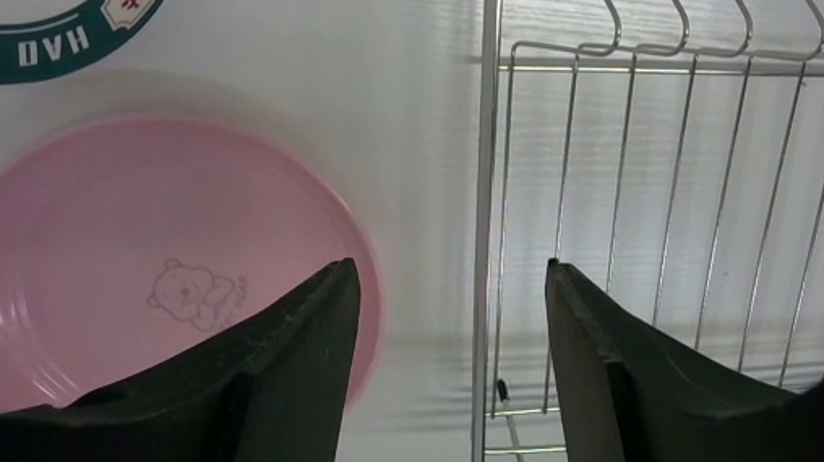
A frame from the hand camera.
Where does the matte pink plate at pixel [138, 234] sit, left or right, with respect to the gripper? Left, that's it.
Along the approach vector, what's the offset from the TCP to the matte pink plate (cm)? 10.4 centimeters along the approach axis.
